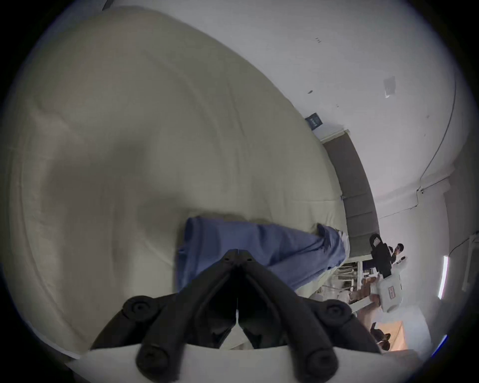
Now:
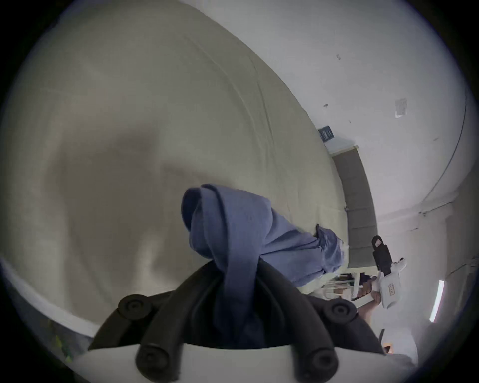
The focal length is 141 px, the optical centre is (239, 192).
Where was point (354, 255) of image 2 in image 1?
[355, 245]
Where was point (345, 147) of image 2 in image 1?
[335, 132]
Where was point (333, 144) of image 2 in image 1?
[323, 131]
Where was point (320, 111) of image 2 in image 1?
[306, 99]
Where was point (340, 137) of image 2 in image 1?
[329, 123]
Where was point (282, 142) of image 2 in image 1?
[260, 143]
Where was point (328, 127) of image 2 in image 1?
[315, 114]
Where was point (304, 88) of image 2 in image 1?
[285, 76]
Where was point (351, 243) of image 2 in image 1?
[351, 232]
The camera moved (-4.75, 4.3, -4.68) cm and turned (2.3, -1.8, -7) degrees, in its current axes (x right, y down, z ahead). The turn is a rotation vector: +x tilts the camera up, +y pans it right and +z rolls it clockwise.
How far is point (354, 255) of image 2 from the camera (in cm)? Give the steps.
Same point in image 1: (355, 245)
Lens distortion: too large to triangulate
Estimated depth ≈ 80.1 cm
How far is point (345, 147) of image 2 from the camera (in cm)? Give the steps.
Same point in image 1: (335, 132)
Lens distortion: too large to triangulate
Estimated depth ≈ 119.9 cm
